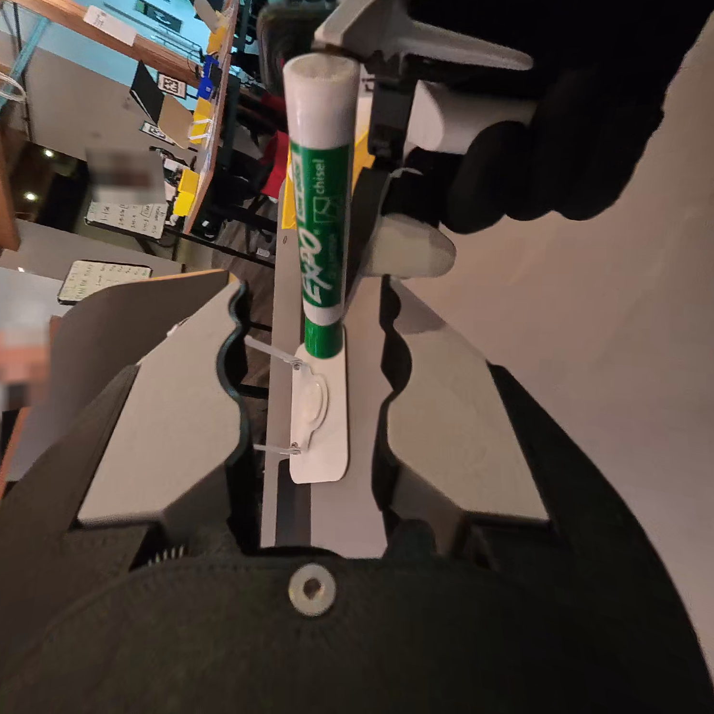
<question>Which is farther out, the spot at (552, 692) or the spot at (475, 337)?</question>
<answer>Of the spot at (552, 692) and the spot at (475, 337), the one with the larger depth is the spot at (475, 337).</answer>
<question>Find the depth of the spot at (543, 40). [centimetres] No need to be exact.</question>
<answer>From the viewpoint of this photo, the spot at (543, 40) is 15 cm away.</answer>
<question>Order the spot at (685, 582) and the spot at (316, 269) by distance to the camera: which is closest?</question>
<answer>Of the spot at (316, 269) and the spot at (685, 582), the one nearer the lens is the spot at (316, 269).</answer>
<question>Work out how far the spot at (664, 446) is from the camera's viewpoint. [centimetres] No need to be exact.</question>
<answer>Seen from the camera, the spot at (664, 446) lies at a depth of 25 cm.</answer>
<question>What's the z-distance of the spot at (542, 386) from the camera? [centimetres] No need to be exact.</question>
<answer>The range from the camera to the spot at (542, 386) is 32 cm.</answer>
